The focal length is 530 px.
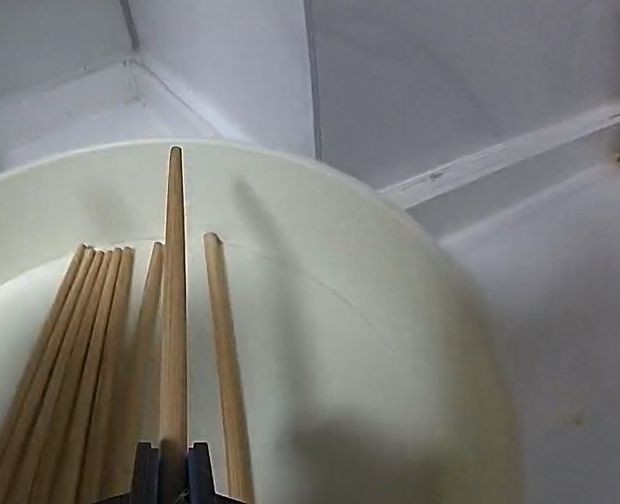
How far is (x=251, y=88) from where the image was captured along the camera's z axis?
255 millimetres

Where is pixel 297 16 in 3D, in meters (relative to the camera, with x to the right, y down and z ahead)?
(0.000, -0.090, 0.188)

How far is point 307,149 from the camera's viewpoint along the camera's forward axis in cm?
23.4

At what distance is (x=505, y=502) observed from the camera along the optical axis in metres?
0.13

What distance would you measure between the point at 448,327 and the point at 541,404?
0.301 feet

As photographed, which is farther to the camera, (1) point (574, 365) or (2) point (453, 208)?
(2) point (453, 208)

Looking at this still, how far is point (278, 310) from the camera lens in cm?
23.0

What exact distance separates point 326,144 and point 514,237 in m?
0.14

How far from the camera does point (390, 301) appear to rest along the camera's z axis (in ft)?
0.69

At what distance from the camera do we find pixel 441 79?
0.24 meters

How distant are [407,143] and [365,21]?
71mm

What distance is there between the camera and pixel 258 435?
18.9 centimetres

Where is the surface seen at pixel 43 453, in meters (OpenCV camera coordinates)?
(-0.103, 0.078, 0.175)

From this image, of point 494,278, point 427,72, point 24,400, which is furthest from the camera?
point 494,278

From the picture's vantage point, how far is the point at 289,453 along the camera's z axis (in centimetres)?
18.4

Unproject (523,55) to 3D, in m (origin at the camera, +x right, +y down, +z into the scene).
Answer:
(0.124, -0.111, 0.263)

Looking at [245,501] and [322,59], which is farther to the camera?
[322,59]

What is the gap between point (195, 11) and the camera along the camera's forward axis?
27.2 centimetres

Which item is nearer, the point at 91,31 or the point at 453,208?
the point at 453,208

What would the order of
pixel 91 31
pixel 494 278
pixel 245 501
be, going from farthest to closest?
1. pixel 91 31
2. pixel 494 278
3. pixel 245 501

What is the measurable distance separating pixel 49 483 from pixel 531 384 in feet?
0.72

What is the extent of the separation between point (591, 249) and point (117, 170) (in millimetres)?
279

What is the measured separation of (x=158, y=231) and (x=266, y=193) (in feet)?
0.21
